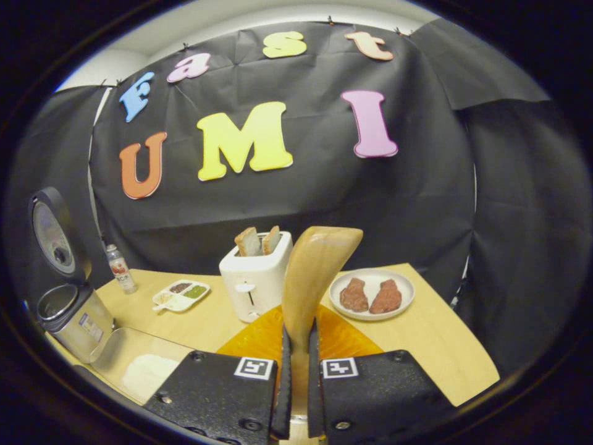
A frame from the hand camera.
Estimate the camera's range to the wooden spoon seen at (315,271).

roughly 88mm

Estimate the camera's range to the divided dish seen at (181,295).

roughly 469mm

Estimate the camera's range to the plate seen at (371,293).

roughly 422mm

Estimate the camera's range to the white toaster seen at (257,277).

roughly 331mm

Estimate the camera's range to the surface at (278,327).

roughly 101mm

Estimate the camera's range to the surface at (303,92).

roughly 584mm

